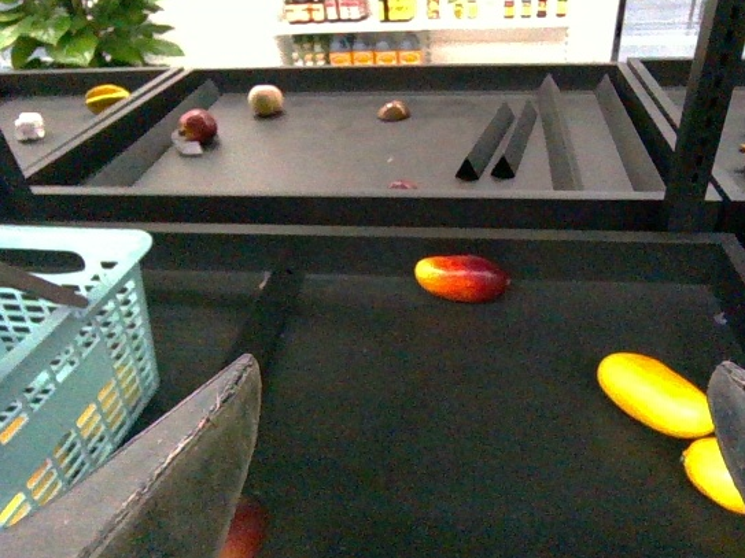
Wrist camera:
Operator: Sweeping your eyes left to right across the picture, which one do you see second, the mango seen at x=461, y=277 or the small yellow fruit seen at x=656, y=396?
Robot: The small yellow fruit
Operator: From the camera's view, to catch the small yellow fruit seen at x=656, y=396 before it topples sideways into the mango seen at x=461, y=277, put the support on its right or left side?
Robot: Left
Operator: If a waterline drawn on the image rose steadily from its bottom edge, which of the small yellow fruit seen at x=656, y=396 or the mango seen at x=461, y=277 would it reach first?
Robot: The small yellow fruit
